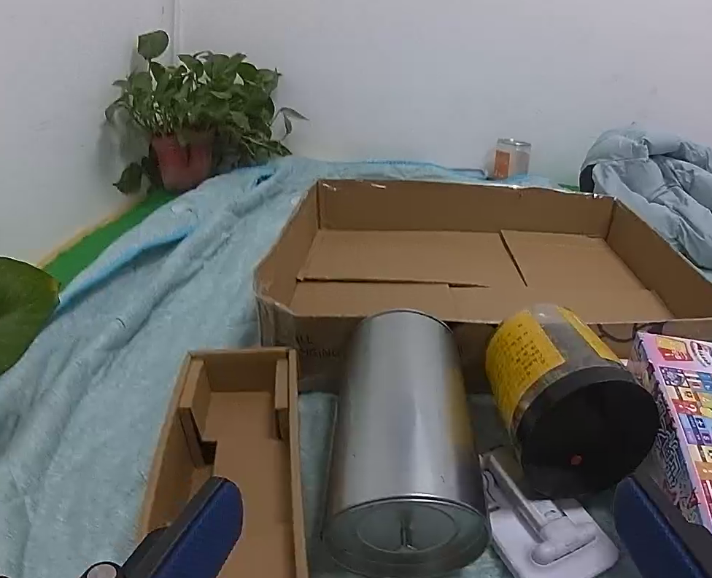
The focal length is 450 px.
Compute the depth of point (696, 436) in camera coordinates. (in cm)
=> The depth is 18.7 cm.
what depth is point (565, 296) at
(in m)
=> Around 0.481 m.
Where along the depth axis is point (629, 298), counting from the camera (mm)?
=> I'd estimate 471 mm.
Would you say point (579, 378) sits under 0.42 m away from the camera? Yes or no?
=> Yes
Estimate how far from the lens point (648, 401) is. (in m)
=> Maybe 0.212 m.
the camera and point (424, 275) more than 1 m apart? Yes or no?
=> No
